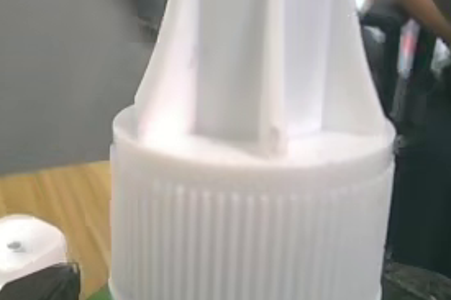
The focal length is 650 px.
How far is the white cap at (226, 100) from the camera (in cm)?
6.2
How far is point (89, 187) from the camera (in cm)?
53.5
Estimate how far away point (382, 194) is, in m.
0.060
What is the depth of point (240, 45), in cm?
5.8
